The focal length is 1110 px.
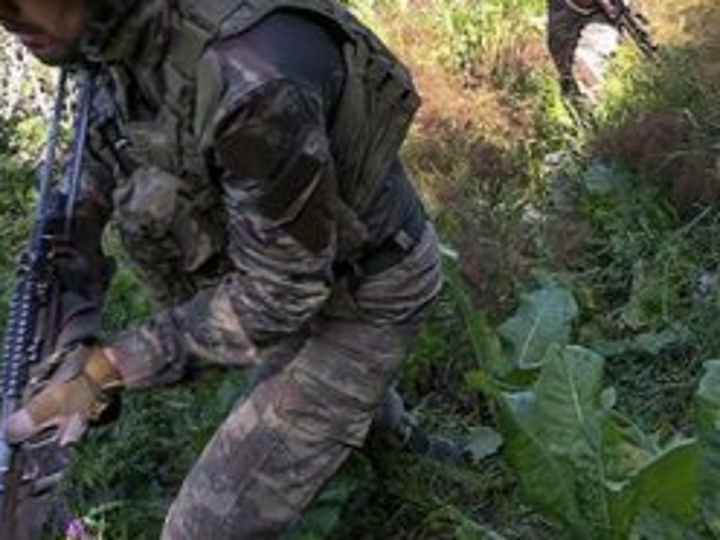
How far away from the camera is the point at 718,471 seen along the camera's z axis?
246 cm

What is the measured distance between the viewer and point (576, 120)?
5.96m

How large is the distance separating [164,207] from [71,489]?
48.9 inches

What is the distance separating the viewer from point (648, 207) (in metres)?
4.60

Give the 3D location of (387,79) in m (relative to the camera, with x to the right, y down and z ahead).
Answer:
(0.06, -0.41, 2.37)

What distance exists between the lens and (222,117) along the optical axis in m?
2.01

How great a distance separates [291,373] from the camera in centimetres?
255

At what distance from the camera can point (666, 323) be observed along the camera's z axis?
12.5 feet

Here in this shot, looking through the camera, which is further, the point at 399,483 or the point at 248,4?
the point at 399,483

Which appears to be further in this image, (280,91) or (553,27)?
(553,27)

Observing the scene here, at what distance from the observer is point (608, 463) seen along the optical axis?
2582 mm

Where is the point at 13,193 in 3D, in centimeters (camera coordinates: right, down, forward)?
(-132, -29, 423)

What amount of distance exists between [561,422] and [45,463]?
1189 mm

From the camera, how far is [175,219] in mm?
2400

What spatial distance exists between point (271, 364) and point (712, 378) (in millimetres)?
1073

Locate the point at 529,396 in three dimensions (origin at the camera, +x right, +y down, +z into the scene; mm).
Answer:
(407, 302, 2647)

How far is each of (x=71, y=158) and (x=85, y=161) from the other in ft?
0.42

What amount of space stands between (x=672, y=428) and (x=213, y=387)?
1398 mm

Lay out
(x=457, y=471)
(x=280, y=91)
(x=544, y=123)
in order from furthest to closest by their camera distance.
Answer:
(x=544, y=123)
(x=457, y=471)
(x=280, y=91)

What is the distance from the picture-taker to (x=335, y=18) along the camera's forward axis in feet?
7.40

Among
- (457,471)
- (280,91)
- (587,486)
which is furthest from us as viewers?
(457,471)

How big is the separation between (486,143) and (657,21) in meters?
1.68
